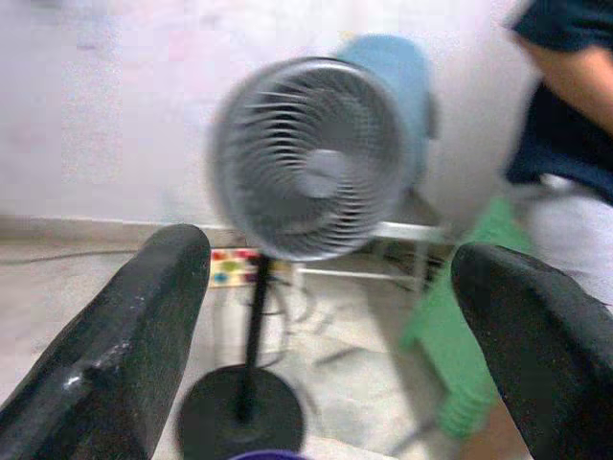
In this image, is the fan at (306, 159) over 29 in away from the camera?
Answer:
no
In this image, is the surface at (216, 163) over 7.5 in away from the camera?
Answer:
yes
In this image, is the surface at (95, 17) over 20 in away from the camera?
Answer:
yes
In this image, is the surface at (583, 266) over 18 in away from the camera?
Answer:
yes
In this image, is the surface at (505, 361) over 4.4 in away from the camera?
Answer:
no
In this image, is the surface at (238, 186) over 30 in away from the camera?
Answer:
no
